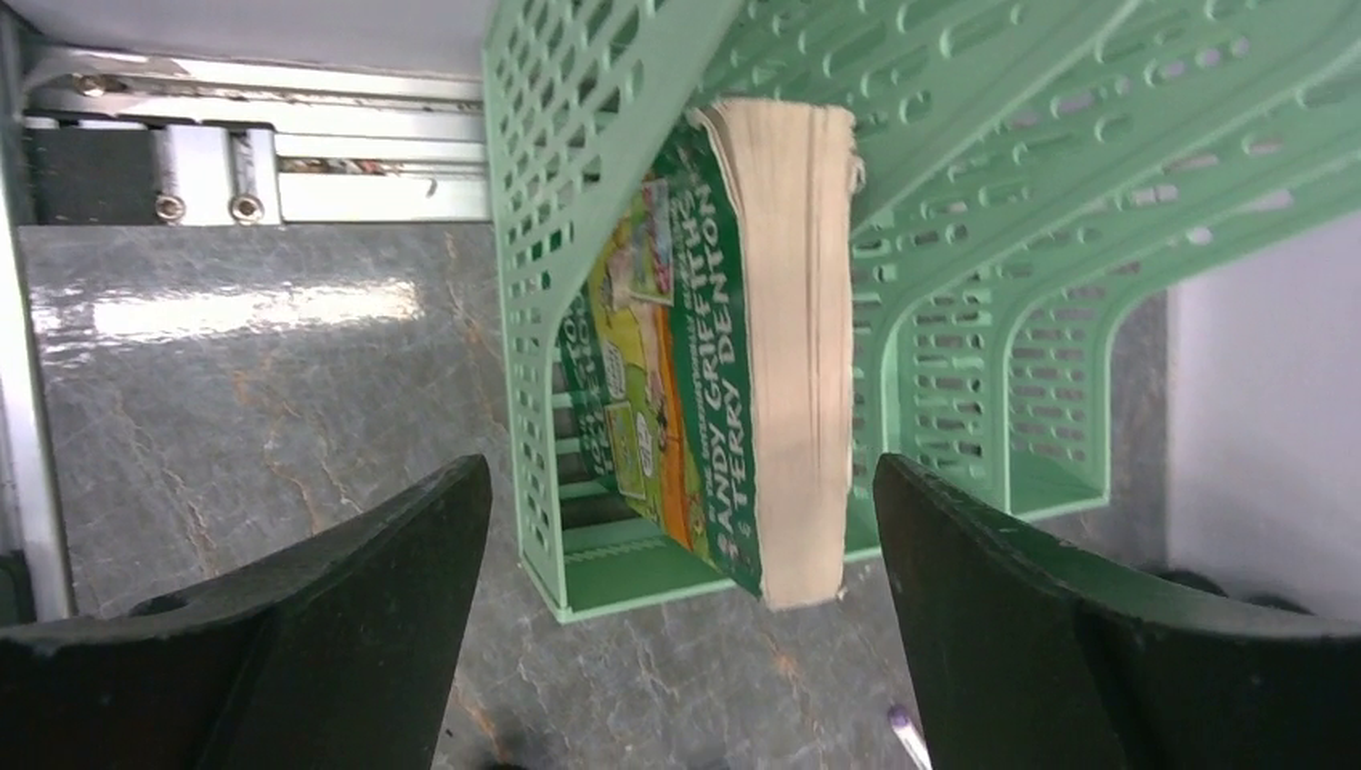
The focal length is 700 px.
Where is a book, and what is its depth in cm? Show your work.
Pixel: (706, 328)
Endpoints: (698, 557), (717, 105)
Span in the image = √((717 - 698)² + (557 - 105)²) = 452 px
True span ≈ 13.1 cm
Distance from the camera = focal length · true span / span in the image = 700 · 13.1 / 452 = 20.3 cm
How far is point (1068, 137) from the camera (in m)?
0.231
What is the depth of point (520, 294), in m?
0.299
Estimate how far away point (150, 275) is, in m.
0.284
